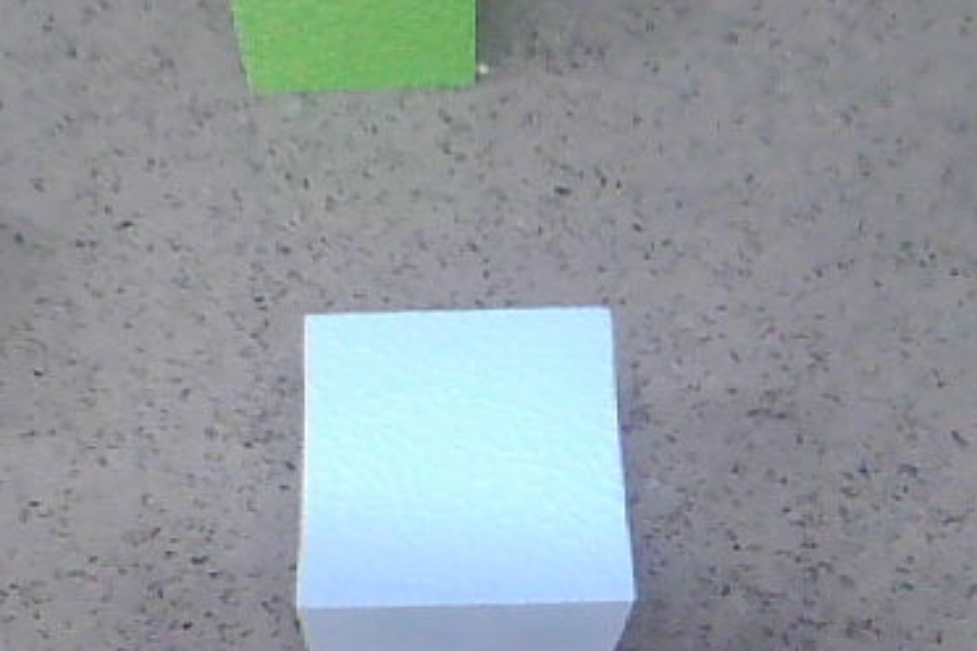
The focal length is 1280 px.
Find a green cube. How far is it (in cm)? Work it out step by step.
Position in the image: (332, 19)
Endpoints: (235, 19), (474, 19)
Span in the image = 474 - 235 = 239 px
Actual span ≈ 6.0 cm
Depth = focal length × actual span / span in the image = 1280 × 6.0 / 239 = 32.1 cm
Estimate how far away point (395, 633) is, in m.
0.238
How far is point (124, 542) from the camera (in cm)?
29.7
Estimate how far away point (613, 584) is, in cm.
22.5
